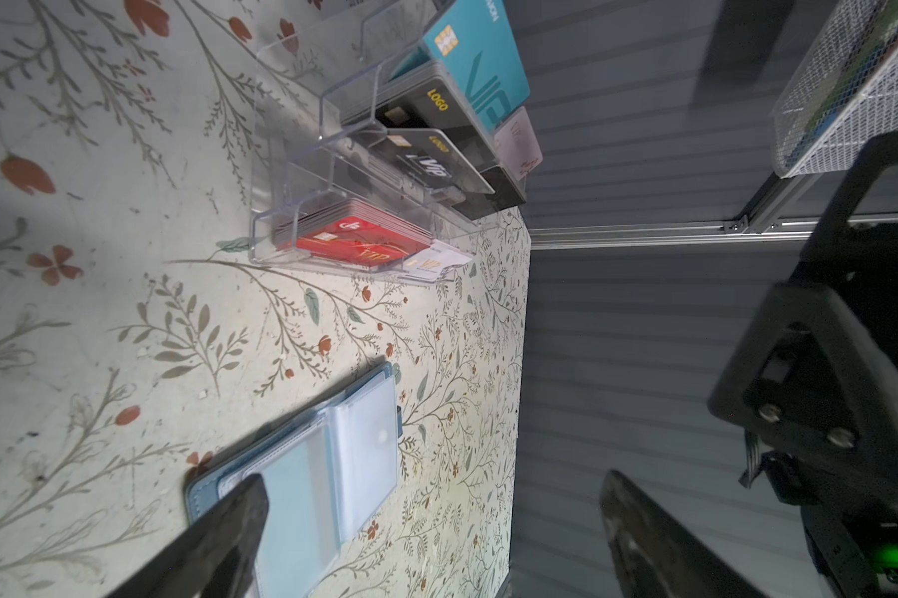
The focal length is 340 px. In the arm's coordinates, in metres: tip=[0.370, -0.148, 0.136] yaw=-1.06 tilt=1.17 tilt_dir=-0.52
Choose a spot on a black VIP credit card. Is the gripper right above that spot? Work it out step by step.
Black VIP credit card: at (439, 158)
Where the gripper would land: (180, 428)
Gap right in the image ≈ 0.065 m
Gap up in the image ≈ 0.118 m
Image right, in the arm's axes = (cos(yaw), sin(yaw)) = (cos(-1.06), sin(-1.06)) = (0.489, -0.872)
Image up, in the arm's axes = (-sin(yaw), cos(yaw)) = (0.872, 0.489)
Move = gap right · image right + gap up · image up = 0.065 · (0.489, -0.872) + 0.118 · (0.872, 0.489) = (0.135, 0.001) m
Goal = tip + move = (0.370, -0.148) + (0.135, 0.001) = (0.505, -0.147) m
Distance to move = √(0.135² + 0.001²) = 0.135 m
Lined up (within 0.02 m)? 0.135 ≥ 0.02, so no
